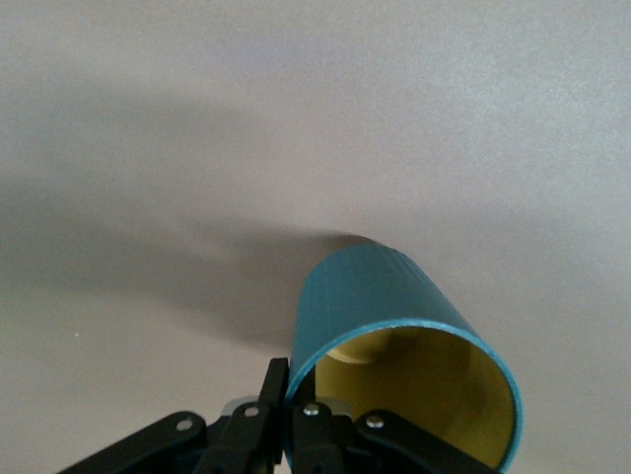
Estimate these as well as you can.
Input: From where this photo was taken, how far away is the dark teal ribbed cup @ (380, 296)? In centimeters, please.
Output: That's 13 cm.
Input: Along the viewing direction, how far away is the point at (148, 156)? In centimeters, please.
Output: 21 cm, roughly.
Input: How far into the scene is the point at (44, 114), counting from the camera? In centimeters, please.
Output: Approximately 21 cm.
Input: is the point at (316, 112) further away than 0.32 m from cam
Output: No
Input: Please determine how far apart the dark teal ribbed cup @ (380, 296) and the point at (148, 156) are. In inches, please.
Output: ~6 in
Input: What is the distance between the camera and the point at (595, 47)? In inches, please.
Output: The camera is 7 in from the point at (595, 47).
